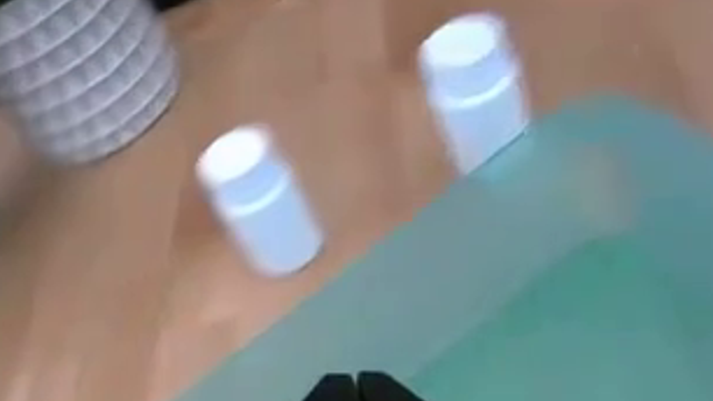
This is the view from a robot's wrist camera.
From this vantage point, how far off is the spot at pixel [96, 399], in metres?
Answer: 0.365 m
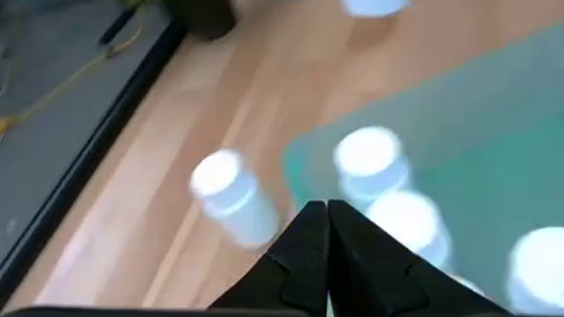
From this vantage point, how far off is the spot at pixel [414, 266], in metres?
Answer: 0.072 m
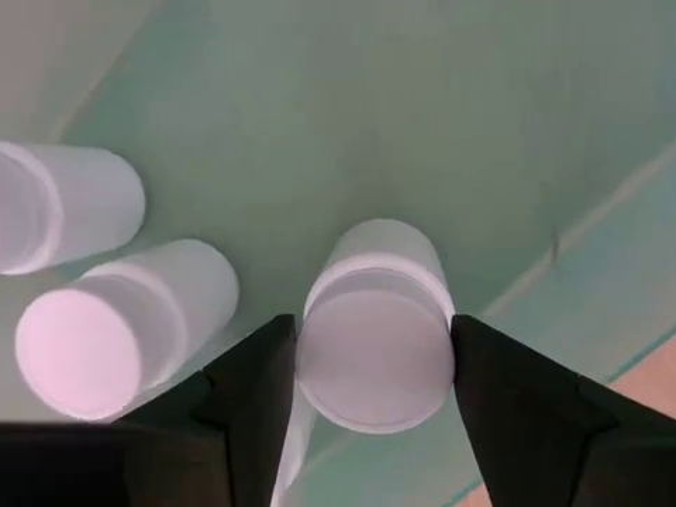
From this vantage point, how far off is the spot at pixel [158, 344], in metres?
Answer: 0.117 m
